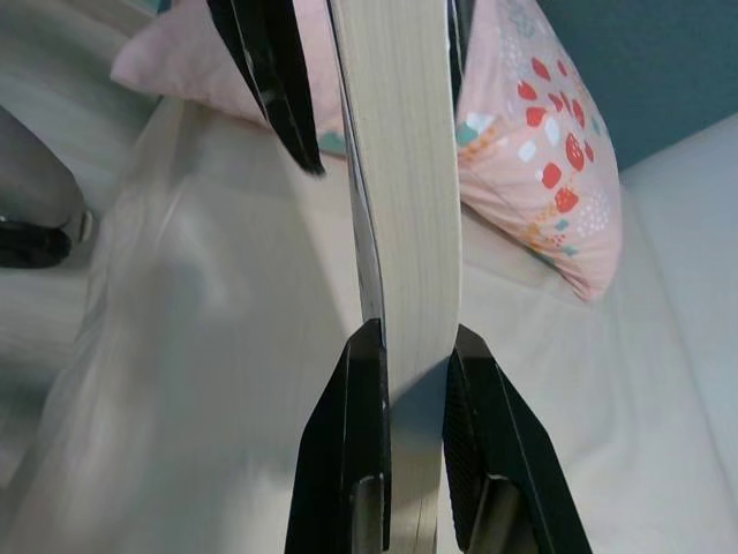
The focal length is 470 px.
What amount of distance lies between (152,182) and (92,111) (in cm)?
63.8

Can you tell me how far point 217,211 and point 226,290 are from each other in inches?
2.59

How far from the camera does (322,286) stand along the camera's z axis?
33.4 centimetres

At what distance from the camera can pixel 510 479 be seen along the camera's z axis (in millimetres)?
65

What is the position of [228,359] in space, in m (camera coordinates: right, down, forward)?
(-0.083, 0.052, 0.273)

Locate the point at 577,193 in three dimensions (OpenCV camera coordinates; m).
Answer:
(0.239, -0.089, 0.527)

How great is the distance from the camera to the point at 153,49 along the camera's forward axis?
1.016 feet

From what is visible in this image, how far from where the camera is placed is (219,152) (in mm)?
360

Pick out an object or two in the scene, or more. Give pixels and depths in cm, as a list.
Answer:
- book (399, 173): 7.3 cm

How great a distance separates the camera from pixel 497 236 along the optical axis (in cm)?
54.5

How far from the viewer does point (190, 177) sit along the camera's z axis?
1.129ft

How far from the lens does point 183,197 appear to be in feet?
1.091

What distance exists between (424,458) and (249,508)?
19.3cm

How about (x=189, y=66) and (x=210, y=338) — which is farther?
(x=189, y=66)

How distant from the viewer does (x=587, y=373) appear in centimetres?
55.0

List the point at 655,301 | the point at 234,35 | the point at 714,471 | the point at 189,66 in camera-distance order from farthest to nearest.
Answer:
the point at 655,301 > the point at 714,471 > the point at 189,66 > the point at 234,35

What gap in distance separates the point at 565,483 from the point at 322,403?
1.50 inches

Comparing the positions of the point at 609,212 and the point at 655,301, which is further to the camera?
the point at 655,301
